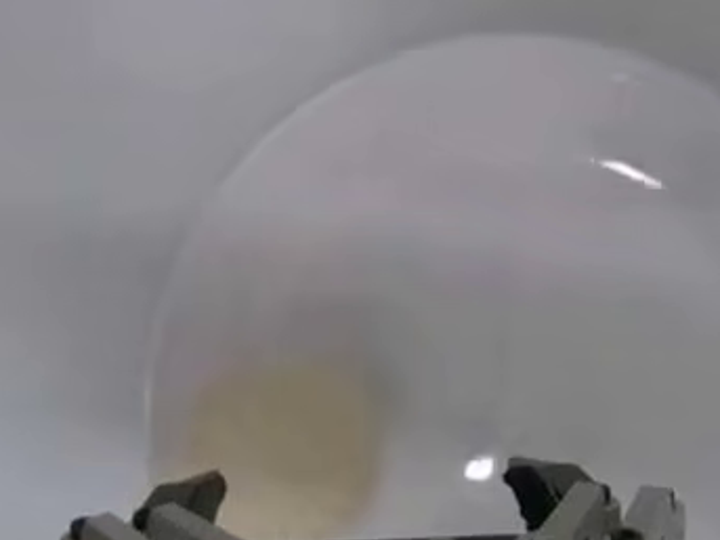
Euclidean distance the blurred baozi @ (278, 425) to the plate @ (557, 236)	14.9cm
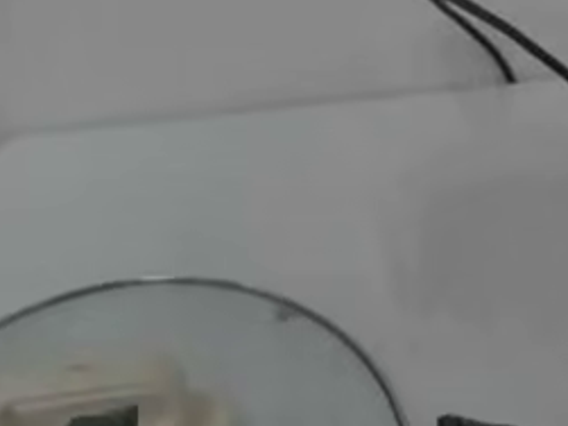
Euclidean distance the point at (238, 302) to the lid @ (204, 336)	3.3cm
